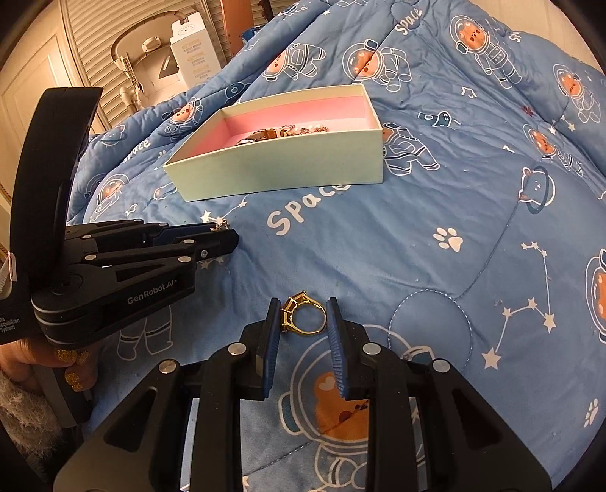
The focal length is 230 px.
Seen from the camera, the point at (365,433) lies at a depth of 7.8 cm.
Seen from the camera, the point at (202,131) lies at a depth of 24.1 cm.
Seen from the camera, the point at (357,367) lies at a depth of 7.1 cm.
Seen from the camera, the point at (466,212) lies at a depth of 14.0 cm.
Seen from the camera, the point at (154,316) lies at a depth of 13.4 cm.
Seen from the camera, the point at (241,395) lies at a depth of 6.5 cm.
